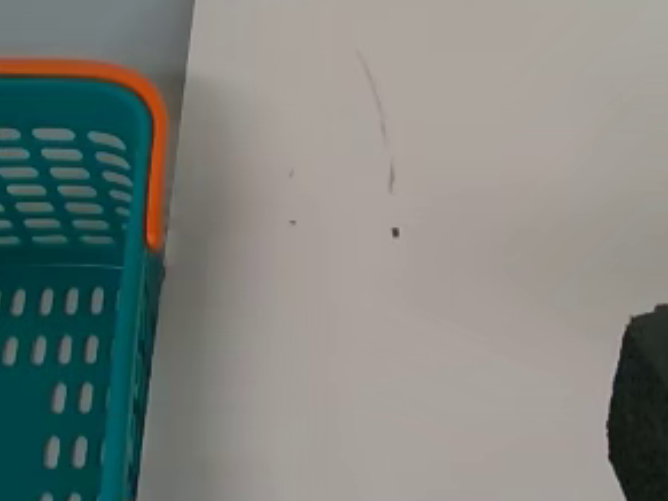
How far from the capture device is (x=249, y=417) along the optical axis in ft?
1.477

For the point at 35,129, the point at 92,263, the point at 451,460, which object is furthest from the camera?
the point at 92,263

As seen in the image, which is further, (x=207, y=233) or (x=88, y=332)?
(x=88, y=332)

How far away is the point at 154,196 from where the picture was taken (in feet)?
1.445

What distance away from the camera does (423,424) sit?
44.8 cm

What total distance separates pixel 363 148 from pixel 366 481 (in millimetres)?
194

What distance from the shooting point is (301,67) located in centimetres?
55.3

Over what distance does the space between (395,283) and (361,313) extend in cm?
2.6

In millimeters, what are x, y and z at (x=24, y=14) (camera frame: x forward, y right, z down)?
(668, -230, -175)

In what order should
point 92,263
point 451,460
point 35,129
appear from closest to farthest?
1. point 451,460
2. point 35,129
3. point 92,263

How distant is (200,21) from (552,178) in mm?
241

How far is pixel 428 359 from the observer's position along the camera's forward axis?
0.464 m

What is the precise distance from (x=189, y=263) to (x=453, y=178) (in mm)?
157

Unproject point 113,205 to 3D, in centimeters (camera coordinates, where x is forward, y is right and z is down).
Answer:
(58.5, -14.3, -2.9)

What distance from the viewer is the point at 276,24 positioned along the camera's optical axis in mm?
569

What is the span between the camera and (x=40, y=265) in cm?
64.3

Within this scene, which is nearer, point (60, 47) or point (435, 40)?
point (435, 40)

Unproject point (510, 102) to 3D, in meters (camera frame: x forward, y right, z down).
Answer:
(0.540, 0.107, -0.090)

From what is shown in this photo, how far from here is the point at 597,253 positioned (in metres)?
0.492

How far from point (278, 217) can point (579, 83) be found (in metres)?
0.204

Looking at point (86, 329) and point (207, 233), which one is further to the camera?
point (86, 329)

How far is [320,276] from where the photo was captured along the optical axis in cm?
48.6

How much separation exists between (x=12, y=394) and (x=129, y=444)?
24.5 centimetres
